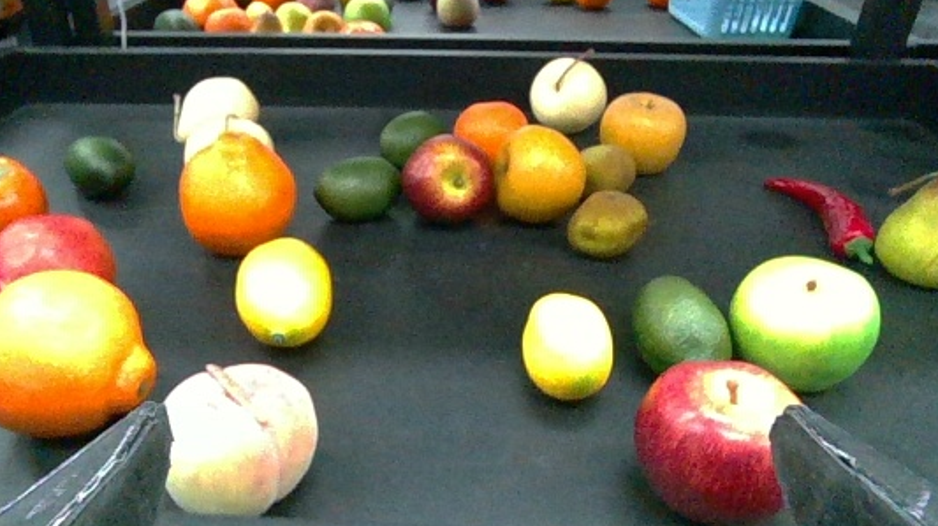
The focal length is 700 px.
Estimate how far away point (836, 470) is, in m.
0.086
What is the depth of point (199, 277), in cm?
58.2
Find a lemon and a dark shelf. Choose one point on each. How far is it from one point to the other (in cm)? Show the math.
Lemon: at (567, 345), depth ≈ 42.4 cm
Dark shelf: at (409, 305), depth ≈ 54.7 cm
Difference in the image plane ≈ 9.7 cm
Depth difference = 54.7 - 42.4 = 12.3 cm
Distance = √(difference in the image plane² + depth difference²) = √(9.7² + 12.3²) = 15.7 cm
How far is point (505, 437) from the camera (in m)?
0.419
